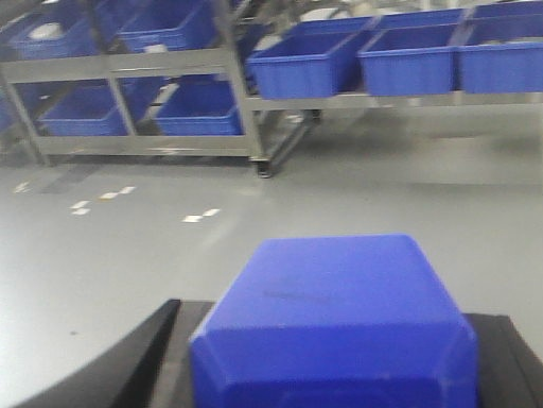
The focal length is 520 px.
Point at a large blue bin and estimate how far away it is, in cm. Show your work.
Pixel: (334, 355)
Opposite edges: (192, 372), (475, 372)
Apparent span = 475 - 192 = 283 px
True span ≈ 4.7 cm
Depth = focal length * true span / apparent span = 520 * 4.7 / 283 = 8.6 cm
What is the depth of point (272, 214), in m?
2.120
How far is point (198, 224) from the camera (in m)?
2.143
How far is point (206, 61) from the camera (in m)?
2.184
